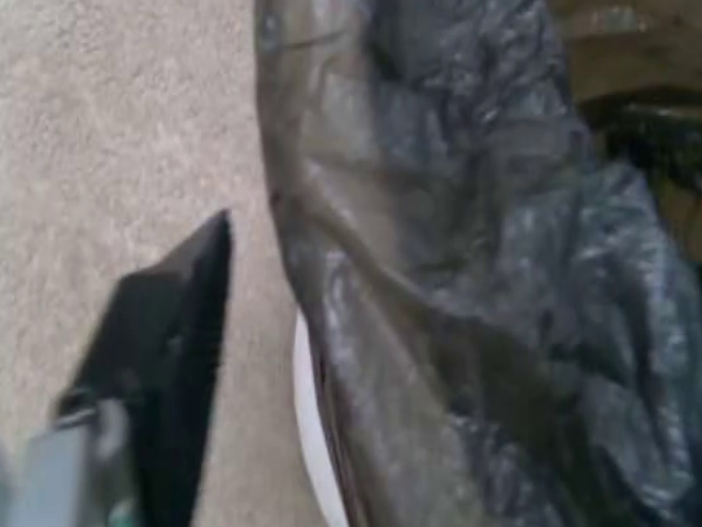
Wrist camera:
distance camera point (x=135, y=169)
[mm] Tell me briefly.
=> The estimated depth of point (x=135, y=169) from the camera is 315mm.
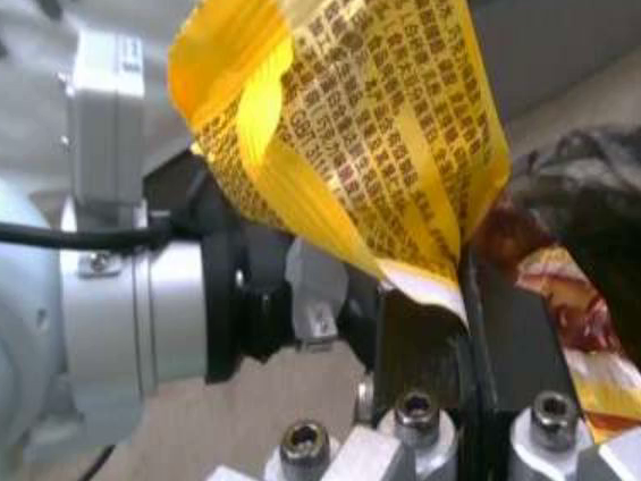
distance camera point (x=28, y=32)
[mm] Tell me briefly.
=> The estimated depth of point (x=28, y=32) from the camera is 670mm.
